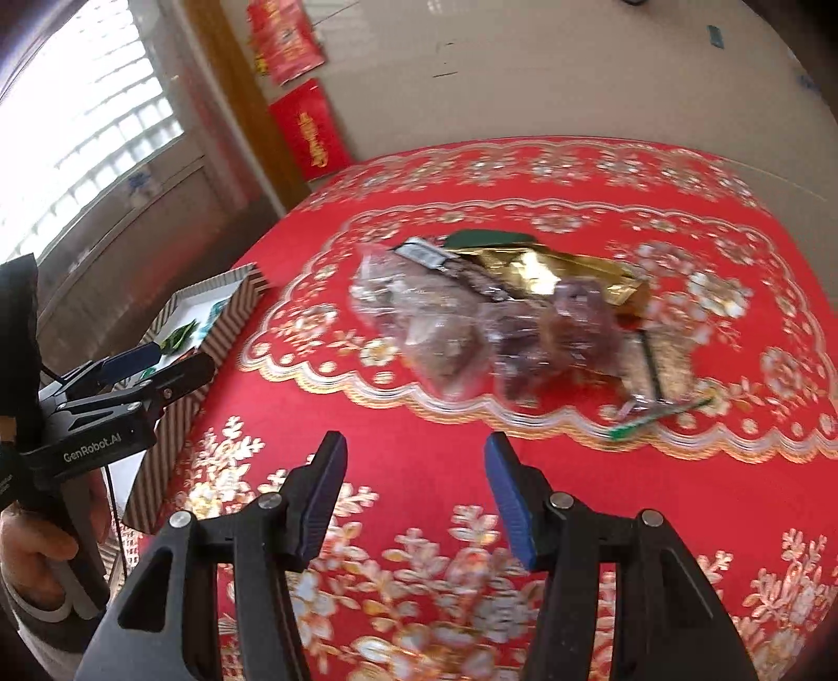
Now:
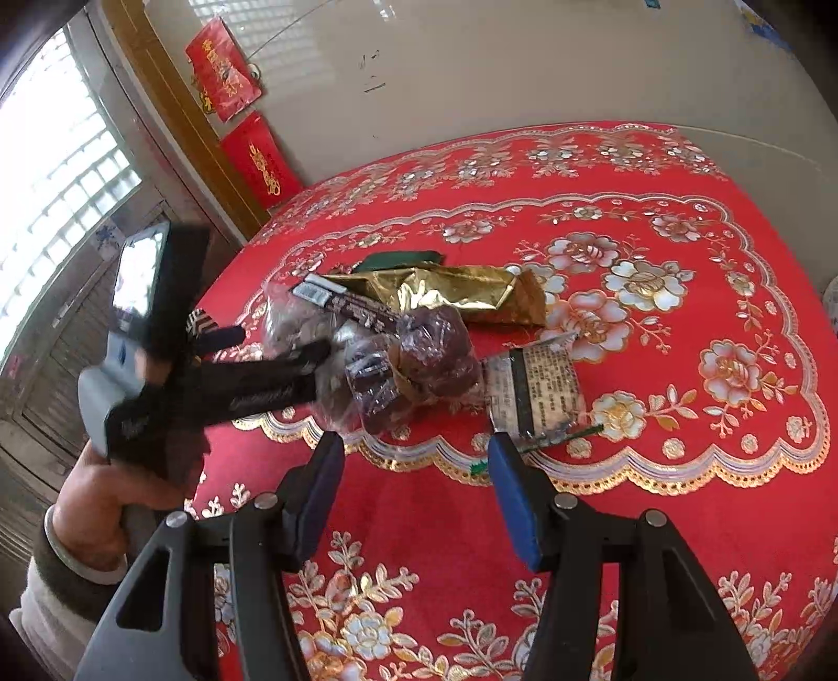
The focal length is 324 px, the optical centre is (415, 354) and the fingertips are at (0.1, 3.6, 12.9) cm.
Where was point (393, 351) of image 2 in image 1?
[545, 317]
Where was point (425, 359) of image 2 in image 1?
[584, 326]
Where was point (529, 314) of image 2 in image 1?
[632, 305]
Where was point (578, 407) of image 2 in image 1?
[694, 382]
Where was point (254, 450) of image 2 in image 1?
[339, 414]
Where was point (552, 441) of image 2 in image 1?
[676, 410]
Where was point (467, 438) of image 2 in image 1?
[594, 408]
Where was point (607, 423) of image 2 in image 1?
[709, 400]
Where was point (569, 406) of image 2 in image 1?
[688, 381]
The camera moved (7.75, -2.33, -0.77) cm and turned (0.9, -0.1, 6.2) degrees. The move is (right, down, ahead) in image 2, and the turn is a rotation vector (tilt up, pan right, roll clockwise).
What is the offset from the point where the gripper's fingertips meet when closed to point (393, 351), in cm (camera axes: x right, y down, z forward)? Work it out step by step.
In image 1: (545, 317)
Lens distortion: small
Corrected for the turn = (545, 317) rotated by (-0.9, 0.1, -6.2) degrees = (541, 308)
Shift in x = 541 − 393 = 148 px
Pixels from centre = 541 − 415 = 126 px
Depth = (focal length × move right − pixels from centre × move ahead) ÷ shift = (324 × 7.75 − 126 × (-0.77)) ÷ 148 = (2511 − (-97.02)) ÷ 148 = 2608.02 ÷ 148 = 17.6 cm
Right of the camera = (x − centre x) × depth ÷ focal length = (393 − 415) × 17.6 ÷ 324 = -1.2 cm
Down from the camera = (y − centre y) × depth ÷ focal length = (351 − 354) × 17.6 ÷ 324 = -0.2 cm
Offset = (right, down, depth) − fingertips = (-1.2, -0.2, 17.6) − (0.1, 3.6, 12.9) = (-1.3, -3.8, 4.7) cm
Between the fingers? no
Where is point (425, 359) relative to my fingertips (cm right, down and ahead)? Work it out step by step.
In image 1: (584, 326)
Lens distortion: too large to triangulate
Depth ≈ 15.2 cm
Right of the camera = (x − centre x) × depth ÷ focal length = (425 − 415) × 15.2 ÷ 324 = 0.5 cm
Down from the camera = (y − centre y) × depth ÷ focal length = (359 − 354) × 15.2 ÷ 324 = 0.2 cm
Offset = (right, down, depth) − fingertips = (0.5, 0.2, 15.2) − (0.1, 3.6, 12.9) = (0.4, -3.4, 2.3) cm
Between the fingers? no
